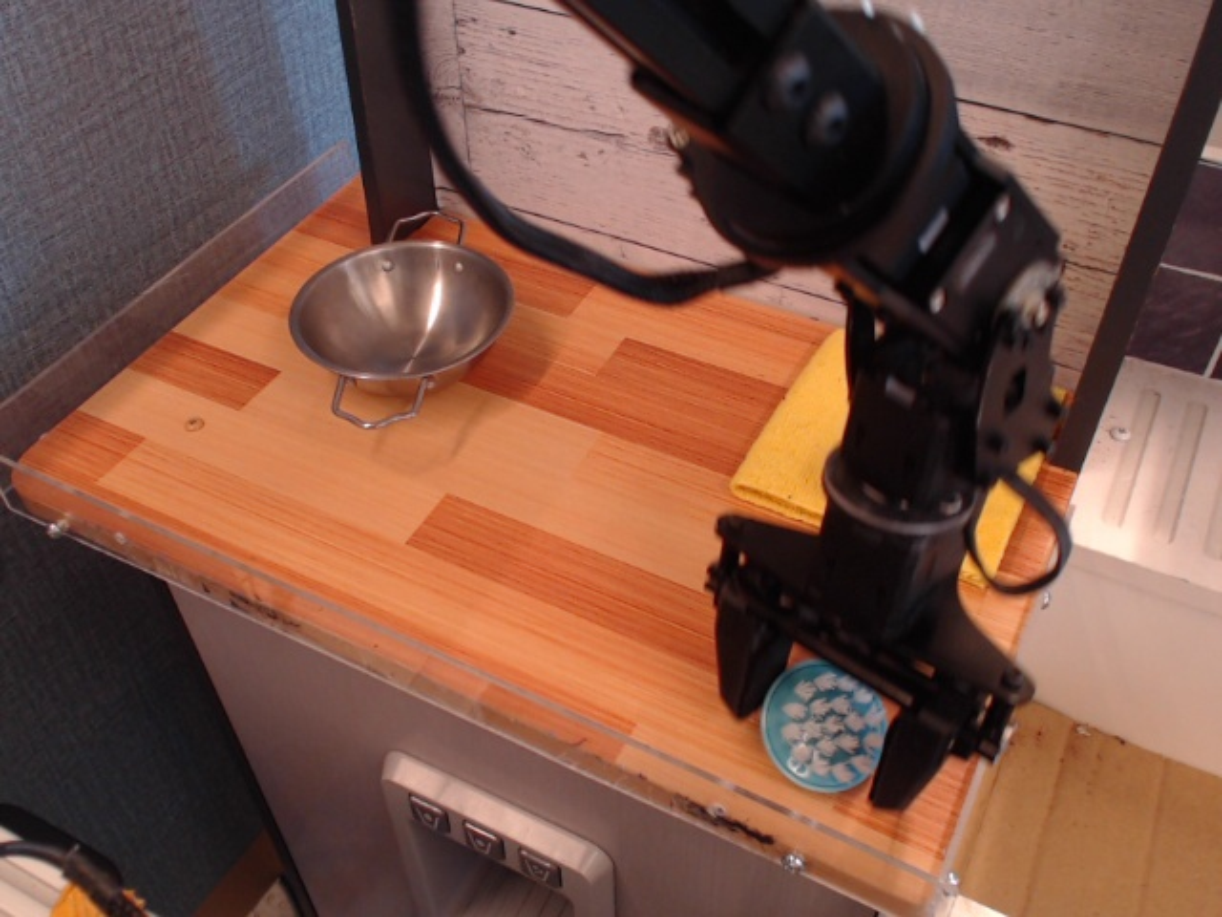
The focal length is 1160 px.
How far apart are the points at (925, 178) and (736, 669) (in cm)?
20.8
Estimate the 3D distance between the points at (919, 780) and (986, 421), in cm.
12.0
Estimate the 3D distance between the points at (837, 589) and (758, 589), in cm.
3.5
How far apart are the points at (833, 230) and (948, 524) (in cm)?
11.6
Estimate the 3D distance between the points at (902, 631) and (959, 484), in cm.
5.1
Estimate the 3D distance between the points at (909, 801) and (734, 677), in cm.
6.5
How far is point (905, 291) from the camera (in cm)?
24.0
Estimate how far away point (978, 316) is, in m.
0.25
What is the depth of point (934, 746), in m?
0.32
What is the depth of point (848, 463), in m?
0.31
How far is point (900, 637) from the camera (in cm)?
32.5
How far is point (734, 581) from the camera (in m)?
0.36
